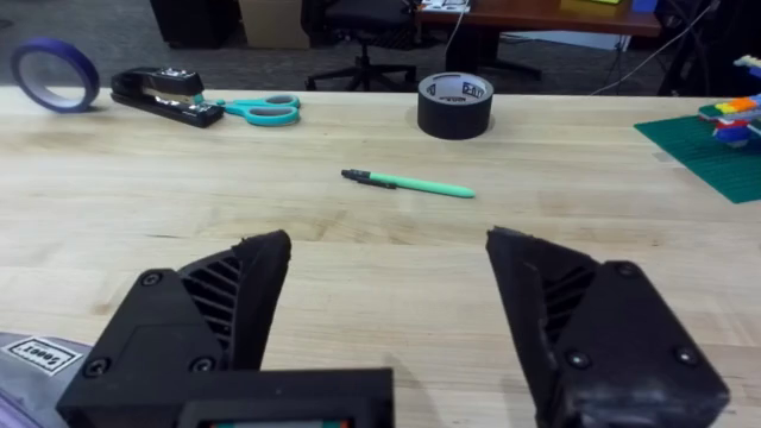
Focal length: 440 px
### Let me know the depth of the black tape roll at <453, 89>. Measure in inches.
About 22.5 inches

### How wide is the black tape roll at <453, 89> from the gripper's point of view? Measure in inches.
About 3.4 inches

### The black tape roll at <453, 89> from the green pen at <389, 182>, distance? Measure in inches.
About 7.3 inches

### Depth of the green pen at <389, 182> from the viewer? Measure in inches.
About 18.3 inches

